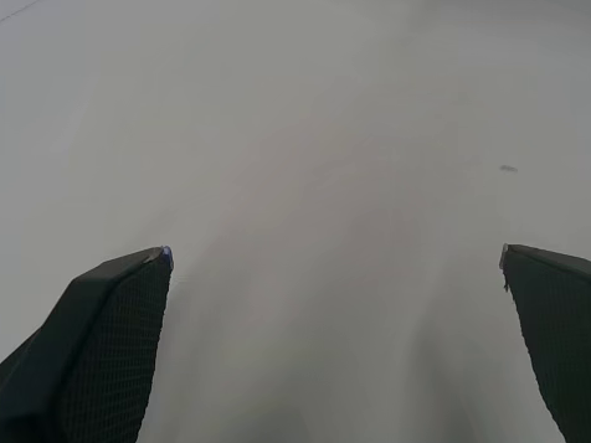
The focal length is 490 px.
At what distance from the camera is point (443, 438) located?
0.391ft

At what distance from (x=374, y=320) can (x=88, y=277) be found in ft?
0.284

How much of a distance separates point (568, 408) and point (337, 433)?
57mm

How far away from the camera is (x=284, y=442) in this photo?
0.112 meters

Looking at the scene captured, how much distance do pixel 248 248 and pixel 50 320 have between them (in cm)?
8.9

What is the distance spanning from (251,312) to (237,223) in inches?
1.35

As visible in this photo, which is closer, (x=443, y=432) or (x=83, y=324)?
(x=83, y=324)

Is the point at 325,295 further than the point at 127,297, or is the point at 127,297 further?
the point at 325,295

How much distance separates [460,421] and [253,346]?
0.055 meters

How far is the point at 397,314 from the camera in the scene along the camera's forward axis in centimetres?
14.2

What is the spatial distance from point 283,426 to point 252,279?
4.5 centimetres

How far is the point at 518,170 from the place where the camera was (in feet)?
0.588

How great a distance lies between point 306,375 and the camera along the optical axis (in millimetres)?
127

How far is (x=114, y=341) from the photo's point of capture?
0.236 feet

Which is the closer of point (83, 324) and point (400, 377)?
point (83, 324)

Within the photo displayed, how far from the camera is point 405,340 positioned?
137 mm

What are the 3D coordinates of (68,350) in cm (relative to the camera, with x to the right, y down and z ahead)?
(-2.9, 1.6, 6.2)

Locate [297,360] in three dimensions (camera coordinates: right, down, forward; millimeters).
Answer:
(0, 37, 130)

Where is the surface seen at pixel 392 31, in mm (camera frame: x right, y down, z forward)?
(46, -91, 232)

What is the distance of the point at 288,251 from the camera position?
0.155 metres

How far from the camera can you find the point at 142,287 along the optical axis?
85 mm
